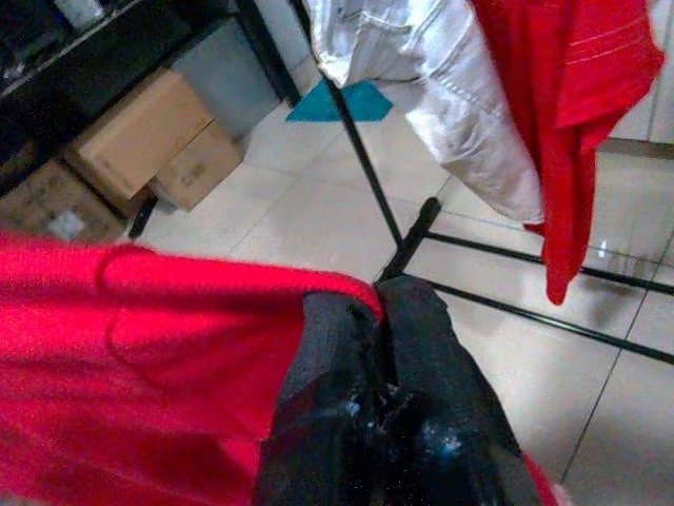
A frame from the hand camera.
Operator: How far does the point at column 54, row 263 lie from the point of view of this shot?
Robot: Roughly 9.4 cm from the viewpoint.
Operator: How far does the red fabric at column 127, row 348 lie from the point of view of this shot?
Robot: Roughly 10.0 cm from the viewpoint.
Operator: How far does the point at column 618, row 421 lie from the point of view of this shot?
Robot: Roughly 70.8 cm from the viewpoint.
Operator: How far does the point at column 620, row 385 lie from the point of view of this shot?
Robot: Roughly 73.9 cm from the viewpoint.
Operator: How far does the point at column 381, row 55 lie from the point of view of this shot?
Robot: Roughly 50.0 cm from the viewpoint.
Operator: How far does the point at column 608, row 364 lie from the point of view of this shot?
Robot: Roughly 76.7 cm from the viewpoint.
